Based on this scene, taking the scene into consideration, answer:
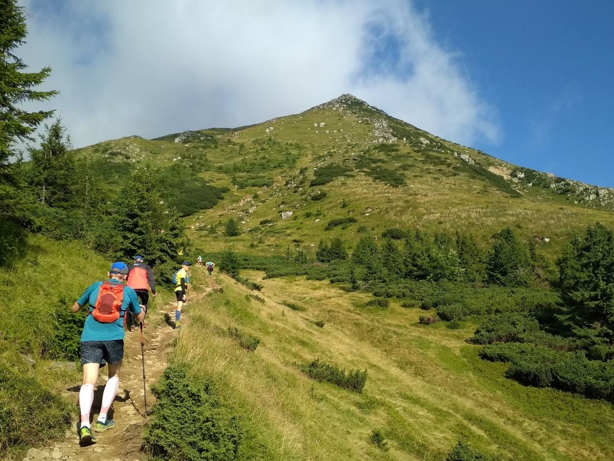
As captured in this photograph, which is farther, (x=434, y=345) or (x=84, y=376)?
(x=434, y=345)

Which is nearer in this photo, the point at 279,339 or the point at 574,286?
the point at 279,339

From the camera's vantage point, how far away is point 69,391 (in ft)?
21.9

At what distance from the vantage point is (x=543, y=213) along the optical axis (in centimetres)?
6375

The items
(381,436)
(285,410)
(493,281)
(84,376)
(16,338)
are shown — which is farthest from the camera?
(493,281)

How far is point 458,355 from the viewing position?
24.3 m

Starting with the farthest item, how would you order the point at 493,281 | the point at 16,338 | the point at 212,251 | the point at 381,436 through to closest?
the point at 212,251 → the point at 493,281 → the point at 381,436 → the point at 16,338

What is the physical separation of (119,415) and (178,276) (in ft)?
25.9

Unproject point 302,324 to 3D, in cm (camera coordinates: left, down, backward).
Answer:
(26, 632, -2511)

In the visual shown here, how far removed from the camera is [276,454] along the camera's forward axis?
6354 mm

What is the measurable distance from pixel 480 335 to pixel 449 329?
2.91 m

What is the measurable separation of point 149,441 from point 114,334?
159cm

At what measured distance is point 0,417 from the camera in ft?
15.7

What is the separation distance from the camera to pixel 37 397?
218 inches

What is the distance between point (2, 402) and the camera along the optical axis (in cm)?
498

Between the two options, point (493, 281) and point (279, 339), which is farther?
point (493, 281)

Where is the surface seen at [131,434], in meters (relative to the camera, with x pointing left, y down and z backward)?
(2.67, 3.12, -5.77)

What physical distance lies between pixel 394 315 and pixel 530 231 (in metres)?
38.5

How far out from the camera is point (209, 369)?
25.0 feet

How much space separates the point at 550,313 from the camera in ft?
92.6

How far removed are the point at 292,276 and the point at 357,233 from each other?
20.1 meters

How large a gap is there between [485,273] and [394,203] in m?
29.8

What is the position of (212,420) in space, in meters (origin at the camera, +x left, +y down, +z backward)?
(1.42, 2.86, -5.66)
